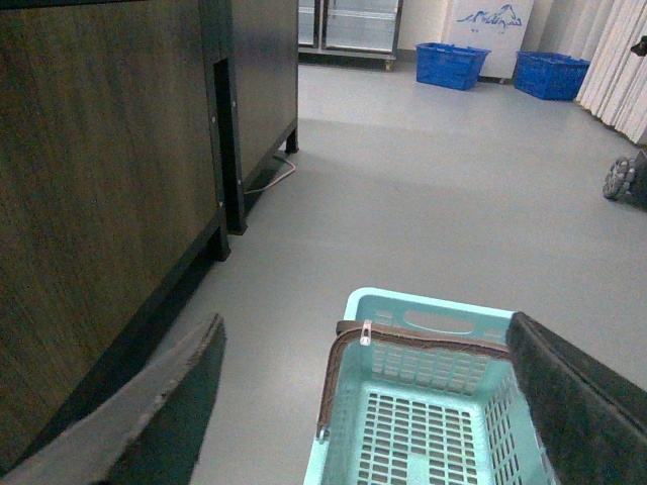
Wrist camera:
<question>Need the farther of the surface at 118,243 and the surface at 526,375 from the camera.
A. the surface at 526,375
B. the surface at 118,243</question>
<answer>B</answer>
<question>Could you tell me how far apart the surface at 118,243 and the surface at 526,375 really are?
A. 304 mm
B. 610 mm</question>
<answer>B</answer>
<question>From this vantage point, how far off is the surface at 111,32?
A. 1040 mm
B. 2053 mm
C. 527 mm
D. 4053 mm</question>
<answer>C</answer>
